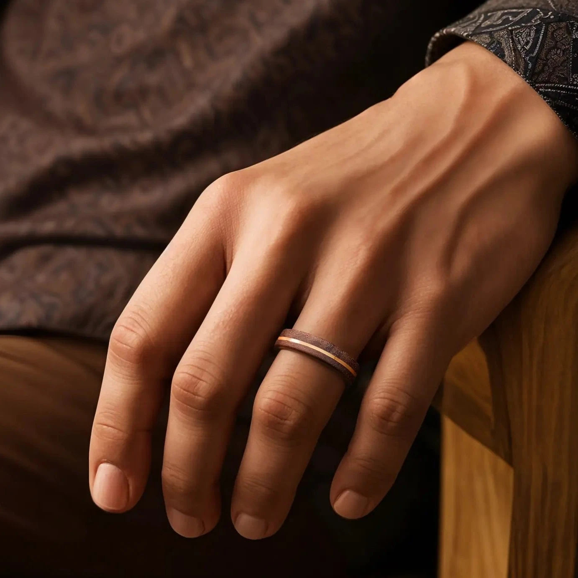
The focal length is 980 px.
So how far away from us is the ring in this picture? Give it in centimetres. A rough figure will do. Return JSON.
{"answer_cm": 24}

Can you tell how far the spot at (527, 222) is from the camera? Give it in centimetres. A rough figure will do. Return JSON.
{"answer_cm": 26}

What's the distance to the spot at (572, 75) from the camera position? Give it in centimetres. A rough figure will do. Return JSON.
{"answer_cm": 27}

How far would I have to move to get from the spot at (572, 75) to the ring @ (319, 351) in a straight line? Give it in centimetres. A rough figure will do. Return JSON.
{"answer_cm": 10}

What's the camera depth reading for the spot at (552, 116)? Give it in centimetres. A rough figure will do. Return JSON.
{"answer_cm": 27}

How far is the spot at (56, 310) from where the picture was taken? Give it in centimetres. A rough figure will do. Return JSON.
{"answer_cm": 32}

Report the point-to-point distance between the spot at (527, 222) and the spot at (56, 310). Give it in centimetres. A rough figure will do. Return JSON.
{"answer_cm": 15}

